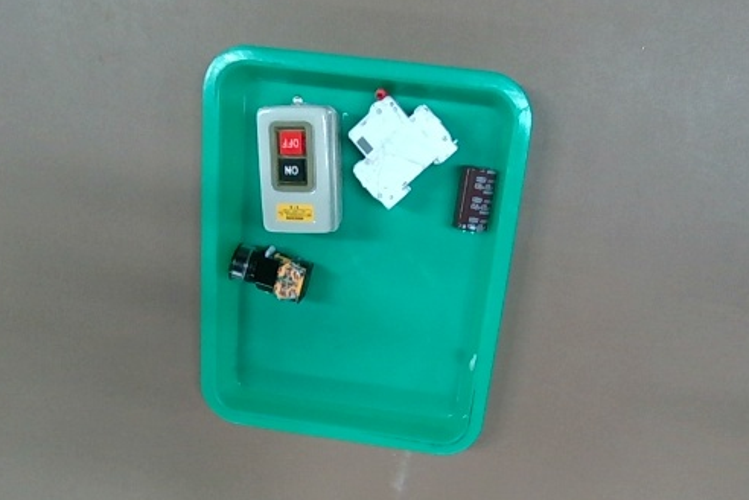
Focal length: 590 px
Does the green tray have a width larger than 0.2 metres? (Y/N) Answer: Y
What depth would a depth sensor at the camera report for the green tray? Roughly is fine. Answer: 0.56 metres
